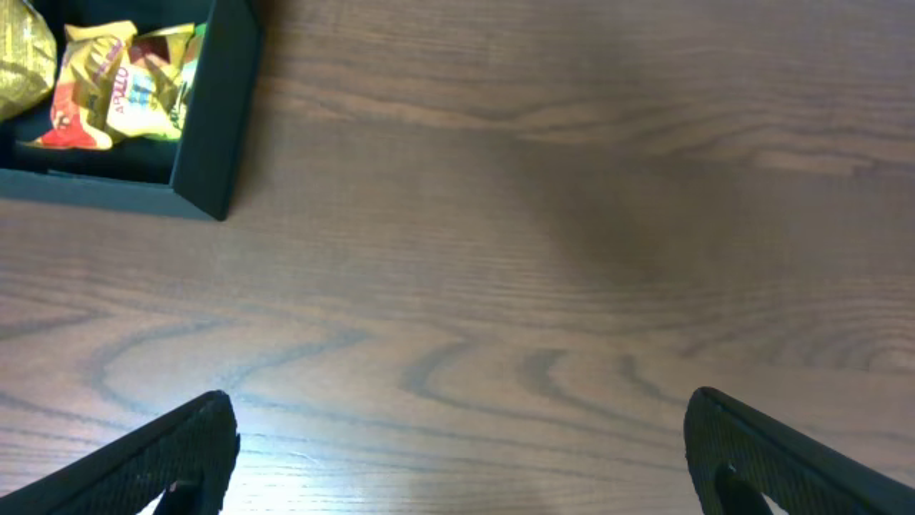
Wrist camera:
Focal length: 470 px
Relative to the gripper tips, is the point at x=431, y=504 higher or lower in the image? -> Lower.
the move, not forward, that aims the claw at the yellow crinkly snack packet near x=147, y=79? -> 9.2 in to the left, then 1.9 in up.
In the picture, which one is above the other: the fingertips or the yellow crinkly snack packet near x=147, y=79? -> The yellow crinkly snack packet near x=147, y=79.
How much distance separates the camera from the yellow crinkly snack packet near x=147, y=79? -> Roughly 13.7 in.
